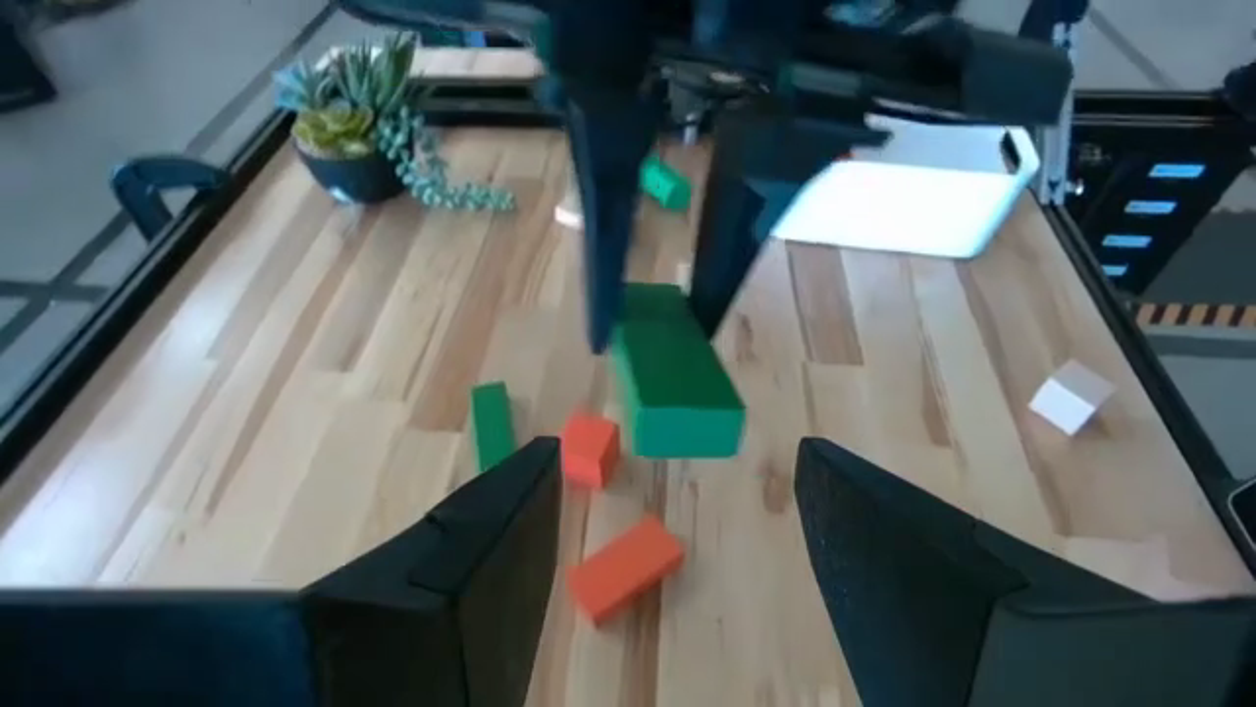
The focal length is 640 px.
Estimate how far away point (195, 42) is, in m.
3.043
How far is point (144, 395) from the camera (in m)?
0.436
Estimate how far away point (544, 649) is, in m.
0.322
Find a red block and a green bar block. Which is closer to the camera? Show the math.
Red block: pixel (630, 566), depth ≈ 33.6 cm
Green bar block: pixel (678, 393), depth ≈ 14.4 cm
Depths: 14.4 < 33.6
Answer: green bar block
